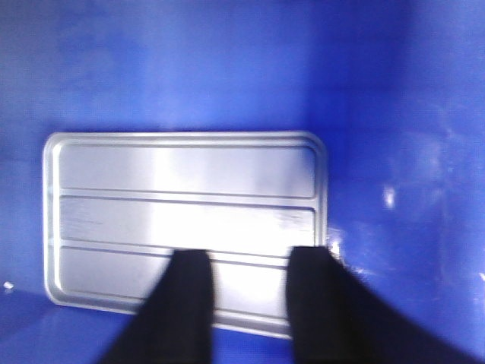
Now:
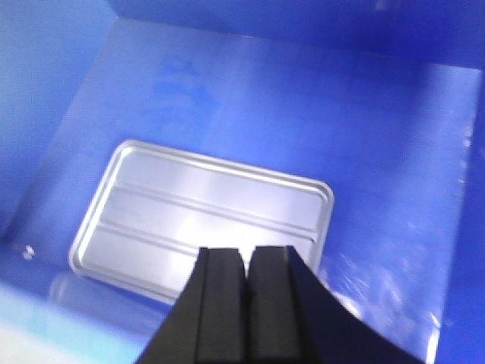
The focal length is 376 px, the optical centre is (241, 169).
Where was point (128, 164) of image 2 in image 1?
[66, 163]
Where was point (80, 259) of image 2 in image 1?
[59, 286]
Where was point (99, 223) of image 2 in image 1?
[63, 242]
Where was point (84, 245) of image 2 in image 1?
[55, 269]
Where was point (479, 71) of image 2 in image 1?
out of view
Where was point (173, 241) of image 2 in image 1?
[151, 246]
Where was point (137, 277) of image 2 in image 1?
[124, 296]
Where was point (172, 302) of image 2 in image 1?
hidden
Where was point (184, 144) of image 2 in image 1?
[124, 119]
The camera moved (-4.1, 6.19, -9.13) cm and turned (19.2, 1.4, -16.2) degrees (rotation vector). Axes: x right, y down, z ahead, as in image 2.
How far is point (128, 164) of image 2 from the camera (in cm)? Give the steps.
Match in image 1: (66, 163)
Lens distortion: small
With the camera's turn undone = (66, 163) rotated by (-19.2, -1.4, 16.2) degrees = (40, 238)
Disparity in x = 40 − 128 = -88 px
Pixels from centre = 40 − 241 = -201 px
Depth = (focal length × move right − pixels from centre × move ahead) ÷ disparity = (376 × (-4.1) − (-201) × (-9.13)) ÷ (-88) = (-1541.6 − 1835.13) ÷ (-88) = -3376.73 ÷ (-88) = 38.4 cm
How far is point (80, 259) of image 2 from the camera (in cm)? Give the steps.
Match in image 1: (59, 286)
Lens distortion: small
With the camera's turn undone = (59, 286) rotated by (-19.2, -1.4, 16.2) degrees = (-32, 375)
Disparity in y = 375 − 259 = 116 px
Pixels from centre = 375 − 169 = 206 px
Depth = (focal length × move down − pixels from centre × move ahead) ÷ disparity = (376 × 6.19 − 206 × (-9.13)) ÷ 116 = (2327.44 − (-1880.78)) ÷ 116 = 4208.22 ÷ 116 = 36.3 cm
